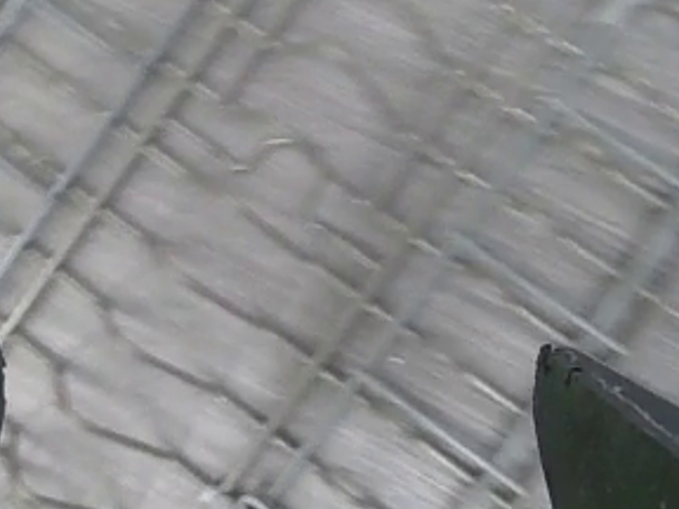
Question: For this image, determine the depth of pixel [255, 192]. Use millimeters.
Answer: 341 mm.

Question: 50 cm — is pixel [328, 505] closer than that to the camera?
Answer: Yes.

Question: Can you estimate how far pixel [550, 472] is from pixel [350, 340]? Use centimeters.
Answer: 19.1 cm.

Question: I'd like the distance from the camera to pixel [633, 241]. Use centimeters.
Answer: 32.8 cm.

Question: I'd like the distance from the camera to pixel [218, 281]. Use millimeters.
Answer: 339 mm.

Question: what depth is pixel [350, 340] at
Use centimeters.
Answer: 33.2 cm.

